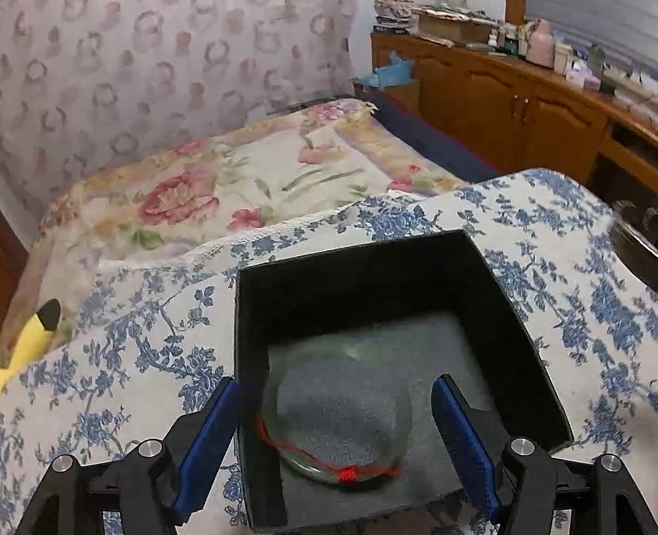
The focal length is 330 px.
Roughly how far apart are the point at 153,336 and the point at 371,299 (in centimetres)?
15.7

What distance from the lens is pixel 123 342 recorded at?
0.693 feet

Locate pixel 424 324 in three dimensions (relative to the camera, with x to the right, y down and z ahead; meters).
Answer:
(0.060, 0.035, 0.200)

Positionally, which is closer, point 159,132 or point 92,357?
point 92,357

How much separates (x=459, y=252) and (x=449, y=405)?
0.107 metres

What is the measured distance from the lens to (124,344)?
0.688 ft

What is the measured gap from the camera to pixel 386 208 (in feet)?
1.835

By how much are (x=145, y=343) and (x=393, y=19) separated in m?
2.159

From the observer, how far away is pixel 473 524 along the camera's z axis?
11.5cm

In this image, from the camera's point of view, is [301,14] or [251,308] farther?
[301,14]

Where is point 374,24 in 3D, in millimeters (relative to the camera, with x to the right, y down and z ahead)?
(275, -1592, 1720)

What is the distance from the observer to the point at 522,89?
1.072 meters

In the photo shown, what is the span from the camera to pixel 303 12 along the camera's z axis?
148.0 cm

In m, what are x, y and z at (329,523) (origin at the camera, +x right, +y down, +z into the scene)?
(-0.001, 0.084, 0.085)

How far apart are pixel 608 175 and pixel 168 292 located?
1.549 meters

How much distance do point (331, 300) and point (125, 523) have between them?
157 millimetres

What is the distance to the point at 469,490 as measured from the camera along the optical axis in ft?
0.221

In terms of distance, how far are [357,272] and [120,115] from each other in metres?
1.879

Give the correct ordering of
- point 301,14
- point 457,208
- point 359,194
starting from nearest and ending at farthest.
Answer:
point 457,208 < point 359,194 < point 301,14

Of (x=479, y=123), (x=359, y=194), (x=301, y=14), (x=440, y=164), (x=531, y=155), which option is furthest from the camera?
(x=301, y=14)

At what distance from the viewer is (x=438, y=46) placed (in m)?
1.357

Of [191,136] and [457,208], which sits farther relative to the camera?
[191,136]

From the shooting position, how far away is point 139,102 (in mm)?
1422
